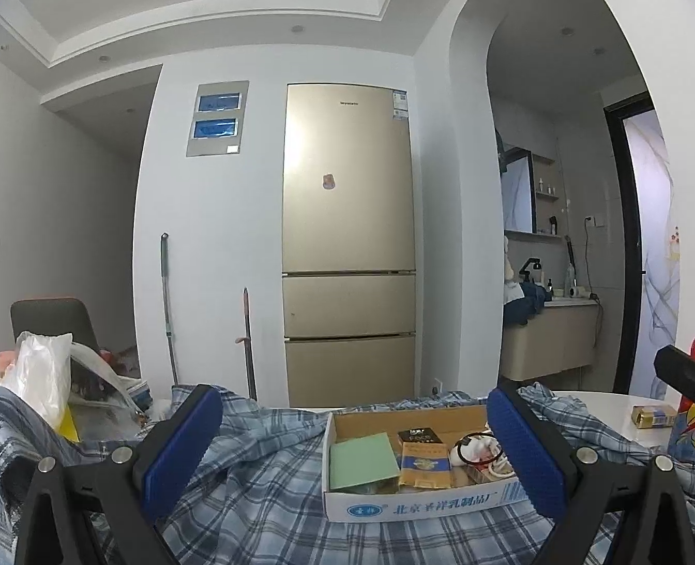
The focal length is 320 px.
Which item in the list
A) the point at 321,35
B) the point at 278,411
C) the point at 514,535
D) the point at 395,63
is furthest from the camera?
the point at 395,63

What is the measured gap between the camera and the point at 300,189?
1.177 m

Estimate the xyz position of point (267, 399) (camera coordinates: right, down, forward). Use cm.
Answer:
(-45.8, 65.8, 167.3)

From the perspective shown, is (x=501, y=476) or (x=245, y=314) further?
(x=245, y=314)

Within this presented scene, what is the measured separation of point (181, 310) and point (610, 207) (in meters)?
2.752

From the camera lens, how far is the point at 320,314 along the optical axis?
1204mm

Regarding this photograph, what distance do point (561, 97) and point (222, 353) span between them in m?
2.893

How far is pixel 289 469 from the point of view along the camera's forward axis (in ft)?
1.078

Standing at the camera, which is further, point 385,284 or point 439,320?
point 439,320

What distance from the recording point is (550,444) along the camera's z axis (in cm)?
6.7

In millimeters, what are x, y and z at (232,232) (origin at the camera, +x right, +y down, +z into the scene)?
(-619, -272, 1628)

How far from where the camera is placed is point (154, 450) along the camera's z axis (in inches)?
2.55

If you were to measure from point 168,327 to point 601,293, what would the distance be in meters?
2.721

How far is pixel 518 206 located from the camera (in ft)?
6.590

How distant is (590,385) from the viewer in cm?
167.4

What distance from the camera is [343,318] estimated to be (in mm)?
1217

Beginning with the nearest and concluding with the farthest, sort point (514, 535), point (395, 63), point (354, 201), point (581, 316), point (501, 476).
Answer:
1. point (514, 535)
2. point (501, 476)
3. point (354, 201)
4. point (581, 316)
5. point (395, 63)

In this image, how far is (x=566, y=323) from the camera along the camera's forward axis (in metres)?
1.440

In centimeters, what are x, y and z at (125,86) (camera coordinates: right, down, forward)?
(-171.6, -152.7, 164.0)

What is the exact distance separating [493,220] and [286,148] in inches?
39.07

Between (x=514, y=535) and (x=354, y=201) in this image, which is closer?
(x=514, y=535)

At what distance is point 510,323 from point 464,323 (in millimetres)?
290

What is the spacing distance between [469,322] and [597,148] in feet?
5.441
